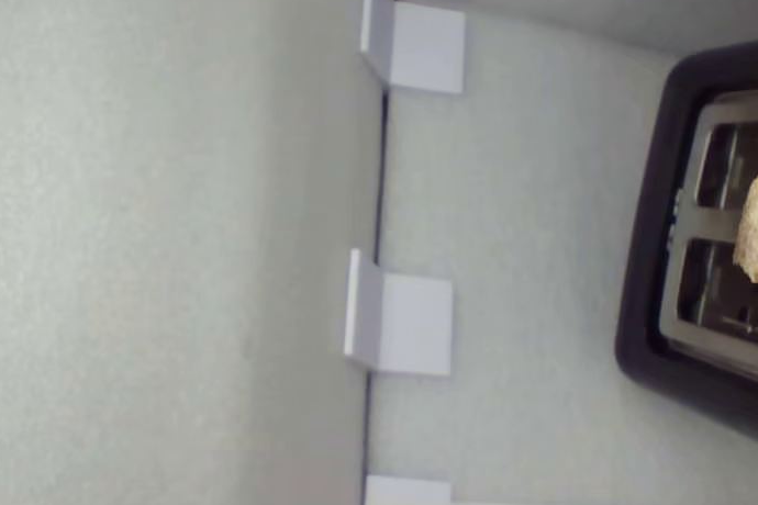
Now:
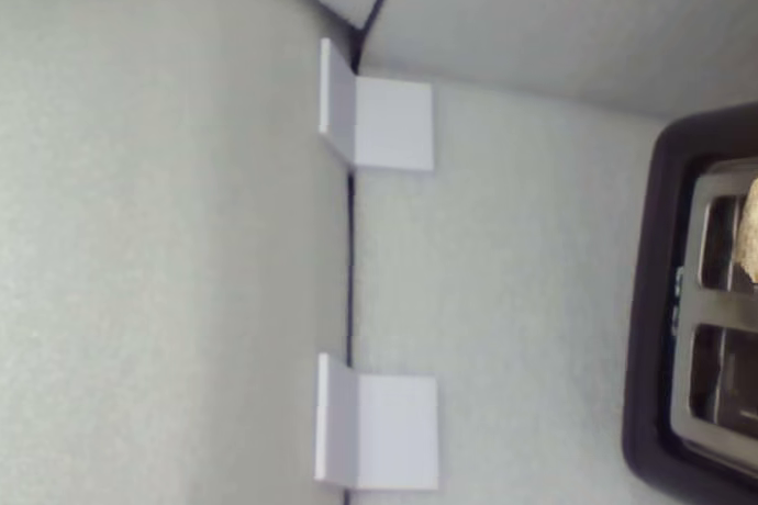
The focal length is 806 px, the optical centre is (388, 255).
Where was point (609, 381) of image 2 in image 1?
[609, 294]
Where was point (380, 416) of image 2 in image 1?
[402, 309]
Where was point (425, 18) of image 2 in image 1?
out of view
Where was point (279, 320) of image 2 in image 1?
[320, 213]
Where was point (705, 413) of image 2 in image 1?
[691, 317]
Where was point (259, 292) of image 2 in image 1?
[305, 187]
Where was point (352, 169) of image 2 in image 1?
[387, 88]
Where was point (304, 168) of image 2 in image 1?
[346, 82]
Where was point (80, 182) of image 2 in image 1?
[160, 76]
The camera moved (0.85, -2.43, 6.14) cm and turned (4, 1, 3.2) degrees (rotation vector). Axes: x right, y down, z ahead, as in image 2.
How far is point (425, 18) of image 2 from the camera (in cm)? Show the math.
Match in image 1: out of view, so can't triangulate
Depth: about 58.5 cm
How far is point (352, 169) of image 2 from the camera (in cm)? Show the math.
Match in image 1: (387, 88)
Lens distortion: small
Without the rotation = (387, 88) rotated by (-4, -1, -3.2) degrees = (365, 147)
Parallax in y = 147 - 169 = -22 px
Pixels from centre = 147 - 255 = -108 px
Depth = (focal length * move down - pixels from centre * move ahead) / parallax = (806 * (-2.43) - (-108) * 6.14) / (-22) = (-1958.58 - (-663.12)) / (-22) = -1295.46 / (-22) = 58.9 cm
